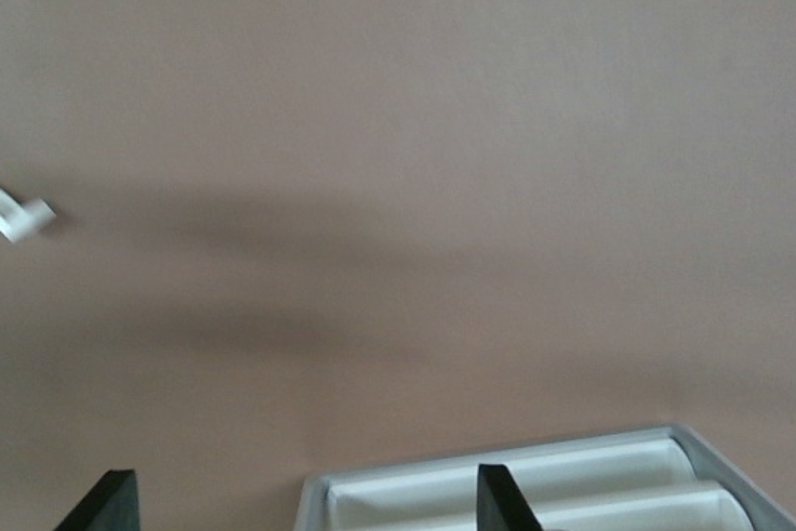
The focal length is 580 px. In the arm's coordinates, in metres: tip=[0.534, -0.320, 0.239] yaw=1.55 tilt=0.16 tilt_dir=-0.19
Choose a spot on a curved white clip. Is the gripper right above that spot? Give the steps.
Curved white clip: at (14, 218)
Spot straight below the gripper: (341, 265)
Error right in the image: about -0.219 m
Error up in the image: about 0.038 m
Image right, in the arm's axes = (cos(yaw), sin(yaw)) = (cos(1.55), sin(1.55)) = (0.021, 1.000)
Image up, in the arm's axes = (-sin(yaw), cos(yaw)) = (-1.000, 0.021)
Move = error right * image right + error up * image up = -0.219 * (0.021, 1.000) + 0.038 * (-1.000, 0.021) = (-0.043, -0.218) m
New position = tip + move = (0.534, -0.320) + (-0.043, -0.218) = (0.491, -0.538) m
Length of the move = sqrt((-0.043)^2 + (-0.218)^2) = 0.222 m
Lined up (within 0.02 m)? 0.222 >= 0.02, so no
